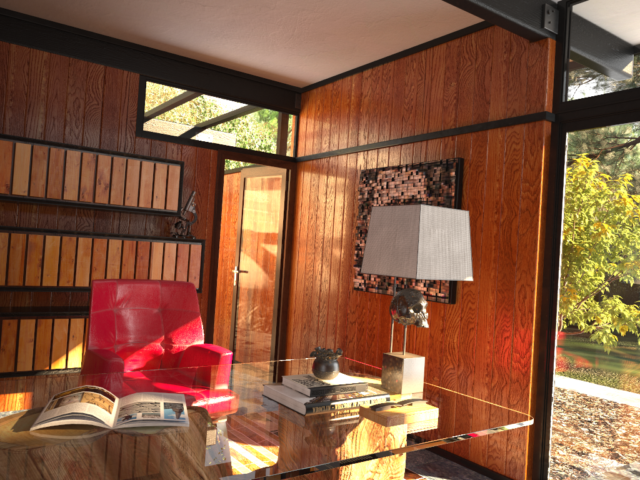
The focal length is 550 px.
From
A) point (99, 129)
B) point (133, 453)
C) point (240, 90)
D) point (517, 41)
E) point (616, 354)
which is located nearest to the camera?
point (133, 453)

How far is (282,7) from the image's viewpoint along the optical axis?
3230 millimetres

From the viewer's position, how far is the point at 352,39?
364 centimetres

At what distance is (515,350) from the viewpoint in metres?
2.95

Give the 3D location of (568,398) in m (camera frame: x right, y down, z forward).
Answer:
(1.25, 0.80, 2.78)

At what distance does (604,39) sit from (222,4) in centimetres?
208

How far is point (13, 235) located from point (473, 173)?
275cm

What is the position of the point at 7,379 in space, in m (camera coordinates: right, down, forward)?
(-2.02, 0.90, 3.57)

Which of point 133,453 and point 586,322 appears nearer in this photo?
point 133,453

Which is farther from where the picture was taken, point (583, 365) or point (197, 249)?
point (197, 249)

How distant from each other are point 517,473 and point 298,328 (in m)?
2.18

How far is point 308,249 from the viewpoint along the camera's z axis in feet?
15.1

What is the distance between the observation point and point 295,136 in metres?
4.83

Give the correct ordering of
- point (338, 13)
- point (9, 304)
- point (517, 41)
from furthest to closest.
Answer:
1. point (9, 304)
2. point (338, 13)
3. point (517, 41)

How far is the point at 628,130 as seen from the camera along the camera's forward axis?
263cm

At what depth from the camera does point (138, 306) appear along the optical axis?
9.86 feet

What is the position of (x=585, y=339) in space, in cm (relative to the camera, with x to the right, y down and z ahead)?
(131, 49, 273)

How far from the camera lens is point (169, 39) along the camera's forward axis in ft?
12.7

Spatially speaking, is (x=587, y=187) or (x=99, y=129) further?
(x=99, y=129)

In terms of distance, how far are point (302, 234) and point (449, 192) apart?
168cm

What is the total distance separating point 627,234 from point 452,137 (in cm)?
119

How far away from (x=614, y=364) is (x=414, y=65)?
221 centimetres

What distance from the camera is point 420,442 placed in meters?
1.61
